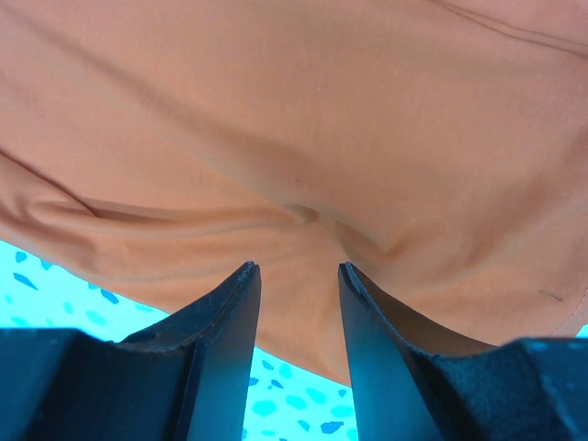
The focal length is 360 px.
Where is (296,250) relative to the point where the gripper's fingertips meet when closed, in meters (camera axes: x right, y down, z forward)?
(-0.001, -0.005, 0.040)

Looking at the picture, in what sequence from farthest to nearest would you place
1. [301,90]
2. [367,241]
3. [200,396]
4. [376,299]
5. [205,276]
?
1. [205,276]
2. [367,241]
3. [301,90]
4. [376,299]
5. [200,396]

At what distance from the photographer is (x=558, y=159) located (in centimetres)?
14.6

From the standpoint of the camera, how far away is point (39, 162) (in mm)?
191

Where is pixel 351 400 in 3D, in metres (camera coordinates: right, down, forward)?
(0.033, 0.115, 0.239)

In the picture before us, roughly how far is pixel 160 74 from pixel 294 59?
6.0 centimetres

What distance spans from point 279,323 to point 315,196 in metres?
0.085

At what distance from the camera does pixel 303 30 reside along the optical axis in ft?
0.462

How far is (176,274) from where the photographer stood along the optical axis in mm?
210

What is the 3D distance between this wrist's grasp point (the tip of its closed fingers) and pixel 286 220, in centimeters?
3.9

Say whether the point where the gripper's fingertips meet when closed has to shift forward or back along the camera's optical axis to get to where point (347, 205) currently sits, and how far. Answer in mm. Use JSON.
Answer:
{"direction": "forward", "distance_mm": 23}

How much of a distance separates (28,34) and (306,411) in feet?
0.870

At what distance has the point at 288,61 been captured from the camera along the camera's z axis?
5.78 inches

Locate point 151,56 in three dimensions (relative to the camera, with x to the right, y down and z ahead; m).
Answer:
(-0.065, -0.073, 0.155)

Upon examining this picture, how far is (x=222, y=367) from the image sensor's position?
0.270ft

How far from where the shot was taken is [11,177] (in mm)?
196

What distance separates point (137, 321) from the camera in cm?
23.7

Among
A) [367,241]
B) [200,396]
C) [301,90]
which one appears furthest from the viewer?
[367,241]

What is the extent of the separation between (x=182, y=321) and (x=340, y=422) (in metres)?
0.210

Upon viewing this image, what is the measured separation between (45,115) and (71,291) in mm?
116

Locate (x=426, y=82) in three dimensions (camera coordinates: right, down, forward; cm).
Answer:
(5.0, -5.7, 14.2)

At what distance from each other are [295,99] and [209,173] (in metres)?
0.056

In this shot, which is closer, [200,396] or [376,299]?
[200,396]

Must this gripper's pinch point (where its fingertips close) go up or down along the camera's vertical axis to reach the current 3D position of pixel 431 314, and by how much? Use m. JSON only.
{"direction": "down", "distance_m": 0.029}

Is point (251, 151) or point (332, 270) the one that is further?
point (332, 270)

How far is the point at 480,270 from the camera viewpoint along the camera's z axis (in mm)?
175

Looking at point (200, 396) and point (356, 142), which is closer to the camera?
point (200, 396)
